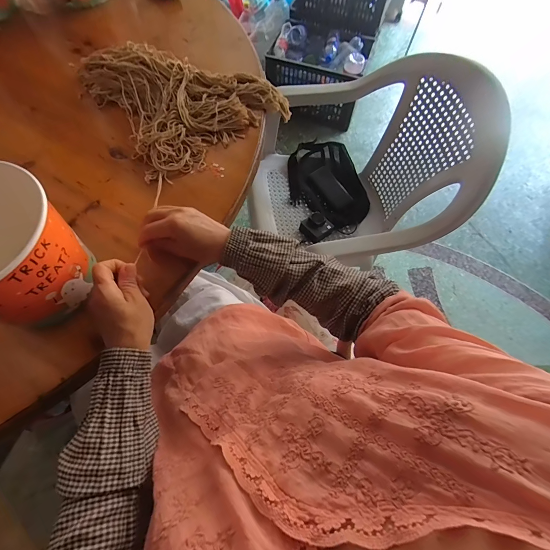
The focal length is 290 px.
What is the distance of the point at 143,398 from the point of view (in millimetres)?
319

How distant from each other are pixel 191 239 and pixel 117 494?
0.27 metres

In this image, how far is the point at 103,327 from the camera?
0.33 m

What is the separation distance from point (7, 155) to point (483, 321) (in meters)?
1.53

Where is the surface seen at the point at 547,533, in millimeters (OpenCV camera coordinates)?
(141, 133, 151)

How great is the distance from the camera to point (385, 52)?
5.961 feet

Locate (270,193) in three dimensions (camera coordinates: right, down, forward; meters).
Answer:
(-0.013, -0.253, 0.918)

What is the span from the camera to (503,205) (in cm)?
142.4

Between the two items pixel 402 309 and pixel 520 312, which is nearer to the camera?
pixel 402 309

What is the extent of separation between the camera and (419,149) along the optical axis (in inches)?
29.46

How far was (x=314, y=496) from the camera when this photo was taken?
20.7cm

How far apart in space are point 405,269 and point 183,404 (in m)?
1.17

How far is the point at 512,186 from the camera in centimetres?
147.1

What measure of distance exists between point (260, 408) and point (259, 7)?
2.29 metres

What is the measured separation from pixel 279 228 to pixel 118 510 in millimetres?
714

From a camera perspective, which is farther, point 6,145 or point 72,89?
point 72,89

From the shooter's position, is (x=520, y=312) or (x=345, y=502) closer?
(x=345, y=502)

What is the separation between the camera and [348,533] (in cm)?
17.9

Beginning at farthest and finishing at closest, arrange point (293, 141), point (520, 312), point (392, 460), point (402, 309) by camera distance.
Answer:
point (293, 141) > point (520, 312) > point (402, 309) > point (392, 460)

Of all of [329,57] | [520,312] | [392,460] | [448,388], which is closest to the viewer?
[392,460]

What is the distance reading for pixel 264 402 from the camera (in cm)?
31.2

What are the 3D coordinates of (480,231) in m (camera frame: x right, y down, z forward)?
(0.961, -0.202, 1.375)

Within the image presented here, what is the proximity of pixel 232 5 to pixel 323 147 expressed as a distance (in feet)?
4.81
